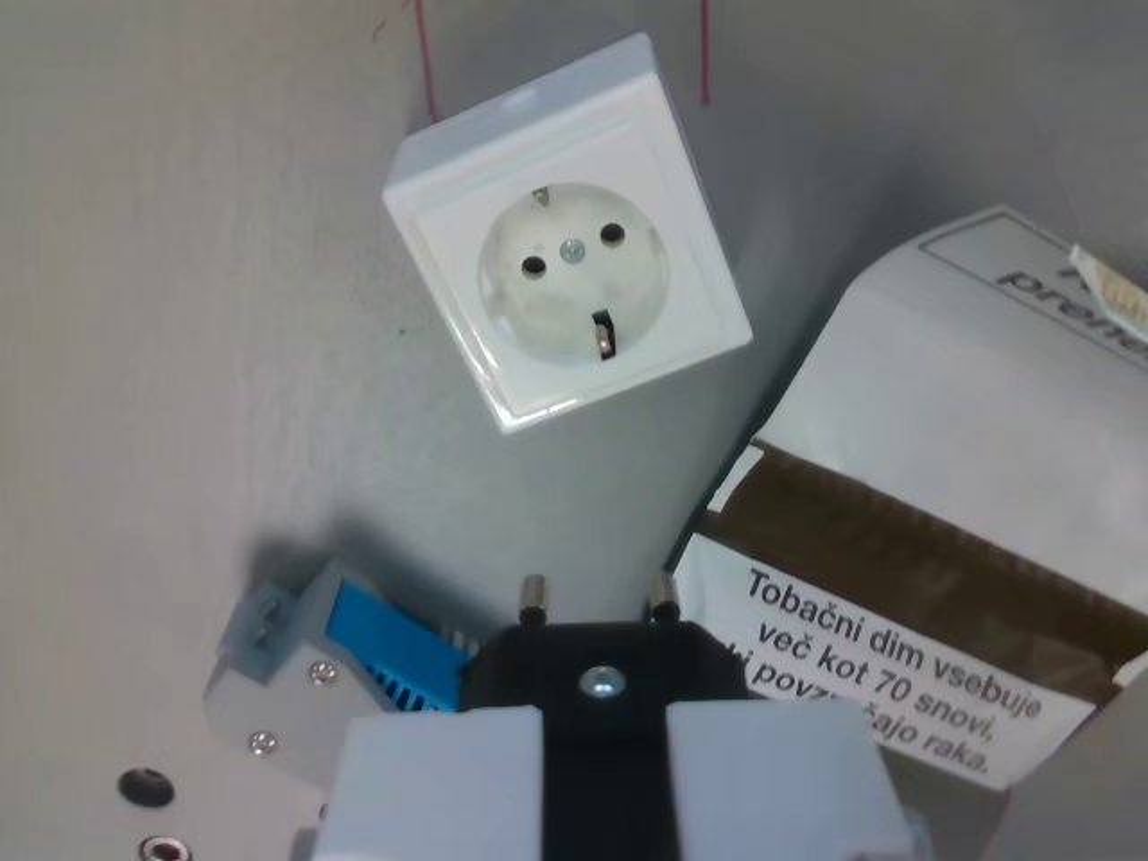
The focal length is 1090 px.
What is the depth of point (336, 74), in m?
0.258
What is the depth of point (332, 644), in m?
0.289
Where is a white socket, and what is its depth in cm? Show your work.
Location: (547, 207)
Opposite edges: (507, 95), (621, 389)
Size in pixels = √((621 − 507)² + (389 − 95)²) = 315 px
Physical size ≈ 7.0 cm
Distance = focal length × physical size ÷ size in pixels = 1090 × 7.0 ÷ 315 = 24.2 cm
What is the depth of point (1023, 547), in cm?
31.0
